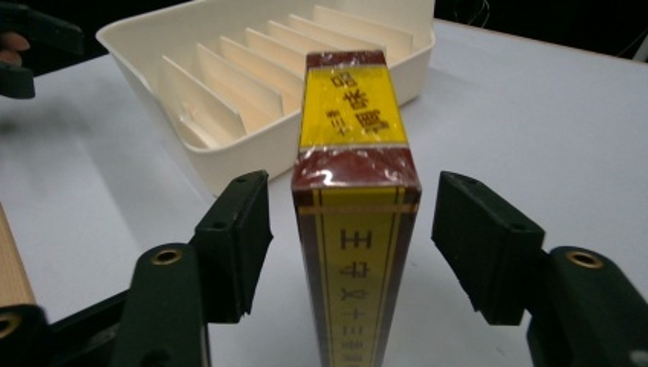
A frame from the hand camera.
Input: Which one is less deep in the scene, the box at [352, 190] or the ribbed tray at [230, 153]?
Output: That's the box.
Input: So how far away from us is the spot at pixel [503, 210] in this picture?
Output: 7.5 cm.
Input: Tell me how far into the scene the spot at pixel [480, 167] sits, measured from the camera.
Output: 23.6 cm.
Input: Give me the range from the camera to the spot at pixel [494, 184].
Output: Roughly 22.4 cm.
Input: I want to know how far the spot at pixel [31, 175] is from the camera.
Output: 26.8 cm.
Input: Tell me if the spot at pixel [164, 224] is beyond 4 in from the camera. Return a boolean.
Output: true
